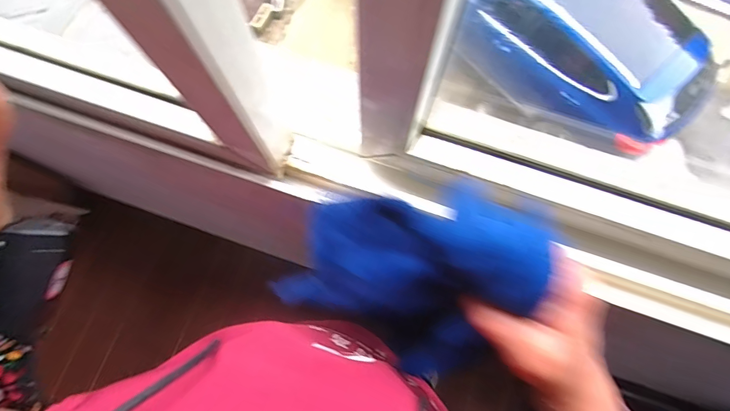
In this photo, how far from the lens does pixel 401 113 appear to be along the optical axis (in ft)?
0.895

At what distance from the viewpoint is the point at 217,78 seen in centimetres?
21.9

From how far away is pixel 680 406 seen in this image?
1126mm

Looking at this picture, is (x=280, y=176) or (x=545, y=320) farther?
(x=280, y=176)

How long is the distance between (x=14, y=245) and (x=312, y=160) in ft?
0.734

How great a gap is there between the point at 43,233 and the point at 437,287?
0.807 feet

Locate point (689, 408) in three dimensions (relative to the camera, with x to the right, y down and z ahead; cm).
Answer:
(92.1, 57.6, 111.0)

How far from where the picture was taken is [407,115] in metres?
0.273

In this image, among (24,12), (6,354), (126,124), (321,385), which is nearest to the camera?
(321,385)

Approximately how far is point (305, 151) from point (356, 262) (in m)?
0.155

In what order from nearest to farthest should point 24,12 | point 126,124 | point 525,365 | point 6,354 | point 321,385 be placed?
point 525,365, point 321,385, point 6,354, point 126,124, point 24,12

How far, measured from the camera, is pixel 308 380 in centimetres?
23.4

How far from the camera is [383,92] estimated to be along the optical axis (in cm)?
25.7

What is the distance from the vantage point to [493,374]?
0.415 metres

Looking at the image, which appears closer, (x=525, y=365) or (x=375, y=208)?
(x=525, y=365)

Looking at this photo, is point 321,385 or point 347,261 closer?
point 321,385

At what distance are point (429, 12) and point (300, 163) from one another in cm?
21.8

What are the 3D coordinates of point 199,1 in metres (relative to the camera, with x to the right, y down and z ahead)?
(-0.075, -0.093, 0.178)

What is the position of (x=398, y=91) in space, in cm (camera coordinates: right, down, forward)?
(2.1, -7.2, 24.8)

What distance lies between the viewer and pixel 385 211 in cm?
25.2

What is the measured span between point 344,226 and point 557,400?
0.572 ft

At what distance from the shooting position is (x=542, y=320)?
21.6 centimetres

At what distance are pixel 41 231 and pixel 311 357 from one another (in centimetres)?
18.6
